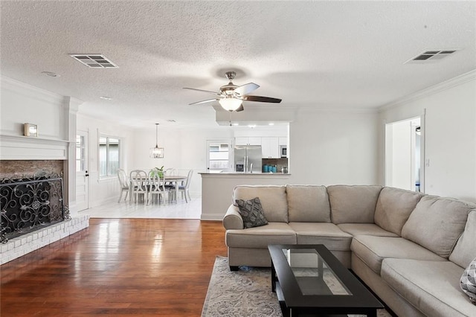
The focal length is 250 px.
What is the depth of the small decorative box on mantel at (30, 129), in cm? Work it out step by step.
Opposite edges: (23, 129), (38, 129)
Actual size ≈ 22.8 cm
Size in pixels = 38 − 23 = 15 px
Distance = focal length × actual size / size in pixels = 250 × 22.8 / 15 = 380.0 cm
